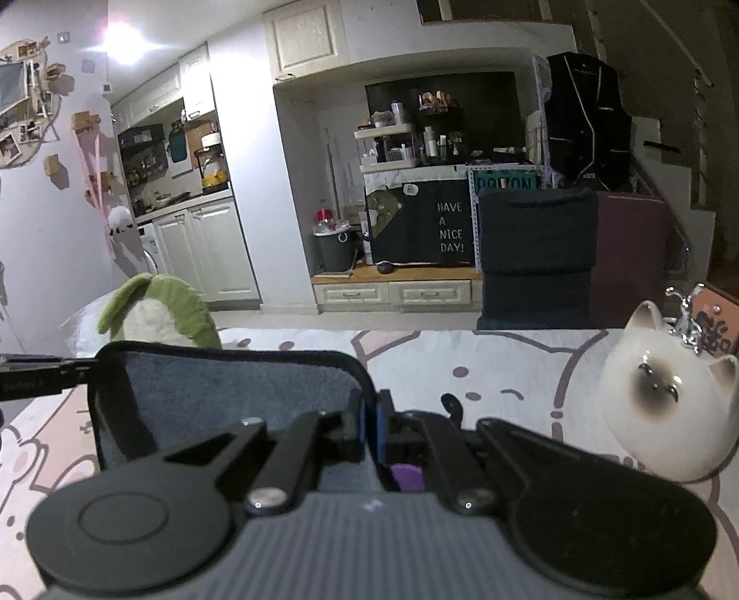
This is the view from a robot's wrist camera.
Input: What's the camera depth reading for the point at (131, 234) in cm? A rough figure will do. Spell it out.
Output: one hundred three centimetres
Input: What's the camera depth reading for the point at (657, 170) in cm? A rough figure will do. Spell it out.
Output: one hundred thirty-two centimetres
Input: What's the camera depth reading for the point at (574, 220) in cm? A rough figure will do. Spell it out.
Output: ninety centimetres
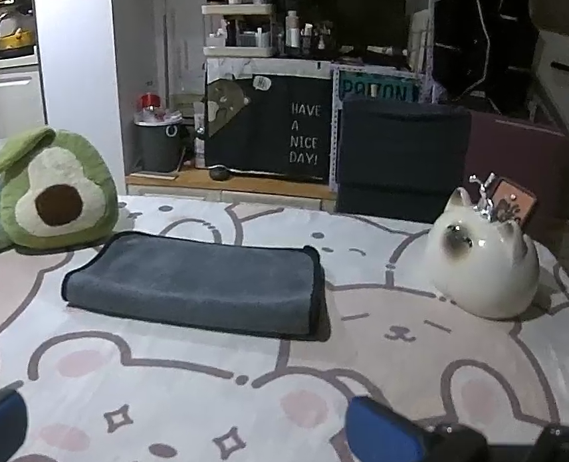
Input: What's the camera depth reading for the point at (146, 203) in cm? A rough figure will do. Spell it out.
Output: eighty-four centimetres
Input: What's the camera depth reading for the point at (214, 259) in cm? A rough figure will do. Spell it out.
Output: sixty-five centimetres
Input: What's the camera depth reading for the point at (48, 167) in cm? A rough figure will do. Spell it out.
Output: sixty-five centimetres
